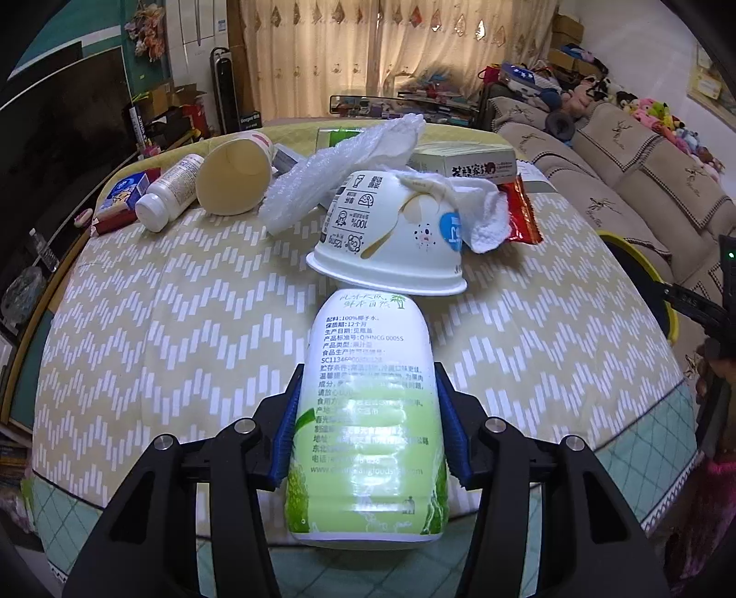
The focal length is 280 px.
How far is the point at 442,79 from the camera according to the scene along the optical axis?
193.0 centimetres

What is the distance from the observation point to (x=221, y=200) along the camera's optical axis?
0.216 metres

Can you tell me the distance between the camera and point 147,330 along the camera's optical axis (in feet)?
0.506

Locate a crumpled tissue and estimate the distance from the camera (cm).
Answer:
(483,207), 16.0 cm

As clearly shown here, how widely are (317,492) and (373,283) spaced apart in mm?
87

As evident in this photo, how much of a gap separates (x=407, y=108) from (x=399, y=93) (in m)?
0.230

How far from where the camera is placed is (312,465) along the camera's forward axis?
72 millimetres

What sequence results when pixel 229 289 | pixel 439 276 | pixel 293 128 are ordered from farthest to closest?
1. pixel 293 128
2. pixel 229 289
3. pixel 439 276

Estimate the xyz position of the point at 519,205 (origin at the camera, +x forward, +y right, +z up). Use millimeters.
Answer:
(196, 125, 80)

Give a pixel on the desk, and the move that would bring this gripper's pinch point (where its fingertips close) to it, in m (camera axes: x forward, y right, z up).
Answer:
[161, 331], offset (0.024, -0.137, 0.016)

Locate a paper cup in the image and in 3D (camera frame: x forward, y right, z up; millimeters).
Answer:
[235, 175], at (203, -109, 108)

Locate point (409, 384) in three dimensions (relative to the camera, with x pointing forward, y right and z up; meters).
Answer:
(0.090, 0.015, -0.027)

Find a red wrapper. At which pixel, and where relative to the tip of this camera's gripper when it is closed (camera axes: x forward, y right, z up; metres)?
(522, 216), offset (0.062, 0.125, 0.104)

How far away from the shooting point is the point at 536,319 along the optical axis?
17.7cm

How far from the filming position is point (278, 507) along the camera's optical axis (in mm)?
104

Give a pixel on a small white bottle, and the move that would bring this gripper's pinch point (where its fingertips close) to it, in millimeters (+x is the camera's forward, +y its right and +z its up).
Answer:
(168,193), offset (69, -180, 136)

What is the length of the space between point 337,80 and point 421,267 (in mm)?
2802

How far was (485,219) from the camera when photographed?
160 mm

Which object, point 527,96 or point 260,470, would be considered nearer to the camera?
point 260,470

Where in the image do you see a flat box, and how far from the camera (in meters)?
(465, 161), 0.177 meters

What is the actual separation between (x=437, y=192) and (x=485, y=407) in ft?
0.378

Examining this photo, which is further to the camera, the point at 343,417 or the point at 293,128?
the point at 293,128

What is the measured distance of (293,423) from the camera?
86 millimetres
